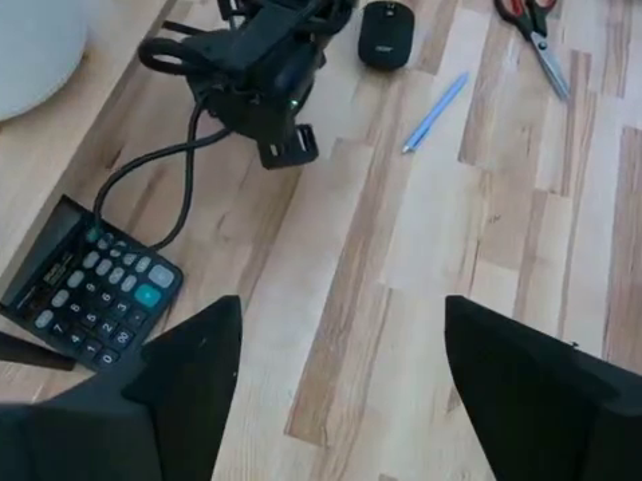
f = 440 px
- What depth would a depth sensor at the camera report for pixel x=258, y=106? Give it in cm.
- ~31.7 centimeters.
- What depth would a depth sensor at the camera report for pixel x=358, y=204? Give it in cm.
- ~46.9 centimeters.
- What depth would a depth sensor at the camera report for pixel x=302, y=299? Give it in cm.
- ~42.5 centimeters.
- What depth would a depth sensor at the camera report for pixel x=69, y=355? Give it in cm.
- ~38.0 centimeters.
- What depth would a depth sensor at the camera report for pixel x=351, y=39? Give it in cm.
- ~55.9 centimeters.
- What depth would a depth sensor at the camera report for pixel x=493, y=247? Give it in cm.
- ~46.4 centimeters.
